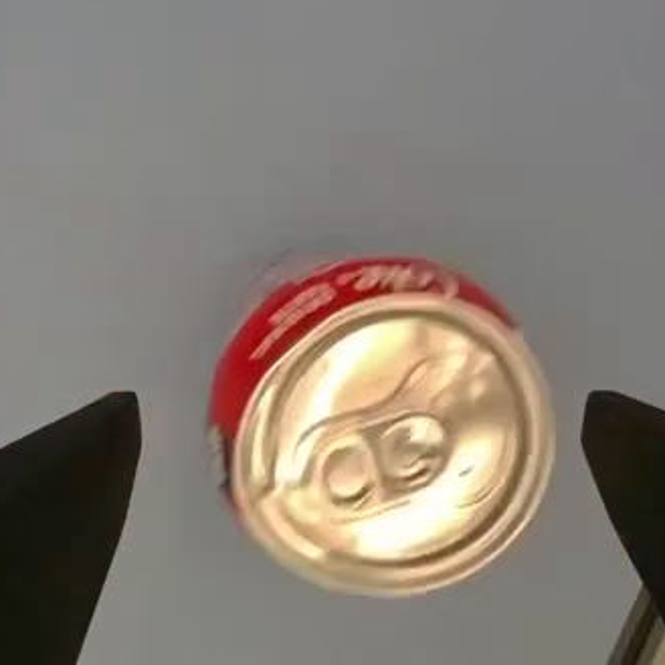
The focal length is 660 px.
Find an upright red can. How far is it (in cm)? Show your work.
Location: (381, 423)
Edge pixels: (337, 264), (426, 591)
Apparent size = √((426 - 337)² + (591 - 264)²) = 339 px
Actual size ≈ 5.7 cm
Distance = focal length · actual size / apparent size = 660 · 5.7 / 339 = 11.1 cm
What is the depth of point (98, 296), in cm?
21.7
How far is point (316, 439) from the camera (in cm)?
10.4
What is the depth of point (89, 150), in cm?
21.0
